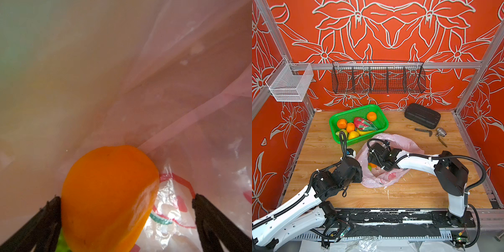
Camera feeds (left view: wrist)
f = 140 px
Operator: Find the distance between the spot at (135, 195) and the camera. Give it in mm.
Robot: approx. 95 millimetres
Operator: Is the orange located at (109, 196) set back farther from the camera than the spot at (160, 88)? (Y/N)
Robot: N
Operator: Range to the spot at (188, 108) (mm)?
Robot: approx. 116 millimetres
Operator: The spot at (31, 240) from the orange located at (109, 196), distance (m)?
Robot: approx. 0.041 metres
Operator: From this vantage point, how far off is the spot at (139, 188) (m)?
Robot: approx. 0.097 metres
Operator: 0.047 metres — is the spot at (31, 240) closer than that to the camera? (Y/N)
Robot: N
